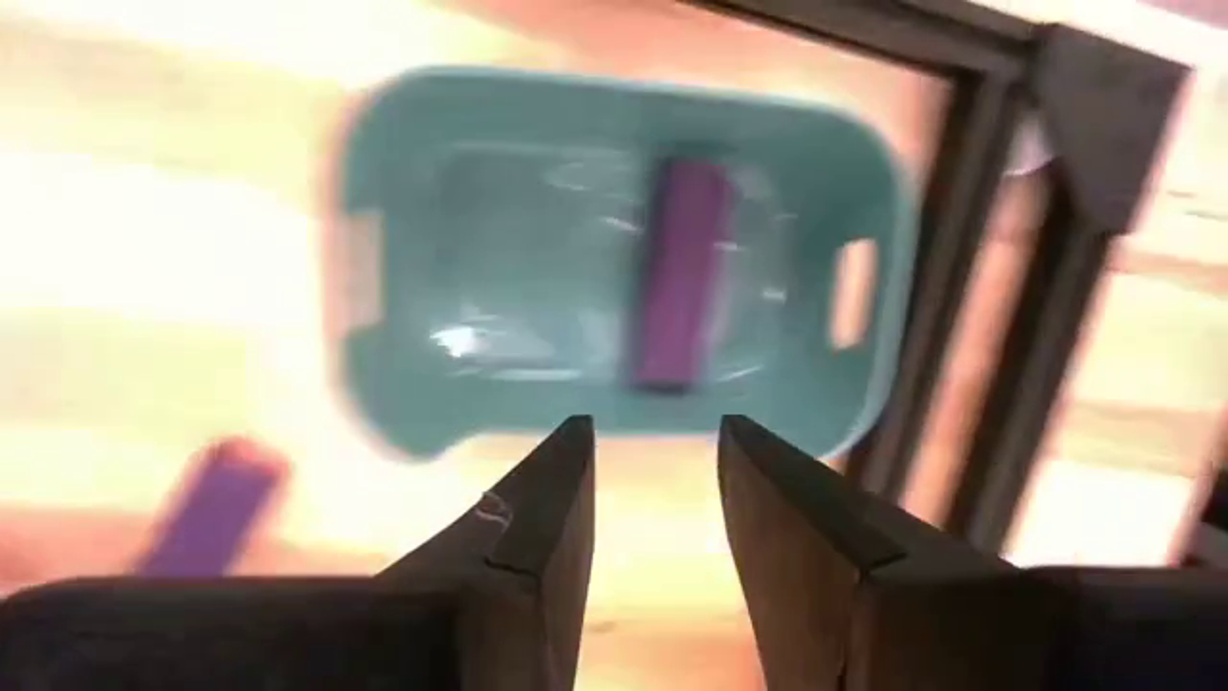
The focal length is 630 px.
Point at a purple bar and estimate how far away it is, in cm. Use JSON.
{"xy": [697, 190], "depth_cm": 20.7}
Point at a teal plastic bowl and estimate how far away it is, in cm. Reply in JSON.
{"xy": [501, 162], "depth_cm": 20.8}
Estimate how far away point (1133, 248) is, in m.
0.252
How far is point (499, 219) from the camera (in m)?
0.213
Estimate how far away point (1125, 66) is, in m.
0.217
